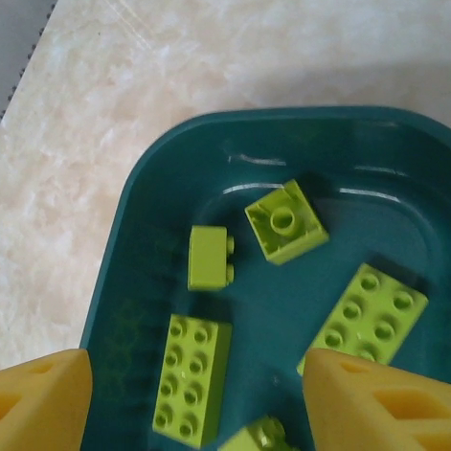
fingertips to the small lime green lego at column 189, row 400:
12 centimetres
lateral correction for the lime-green brick at column 286, row 226:
right 5 centimetres
the lime-green brick at column 286, row 226 forward distance from tips along the approach axis:
11 centimetres
